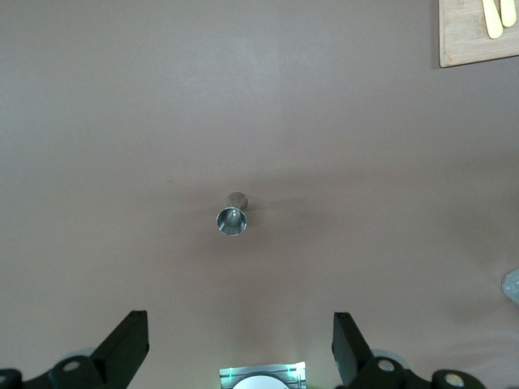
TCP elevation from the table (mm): 445
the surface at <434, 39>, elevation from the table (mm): 0
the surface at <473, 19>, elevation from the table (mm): 19
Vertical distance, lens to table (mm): 587
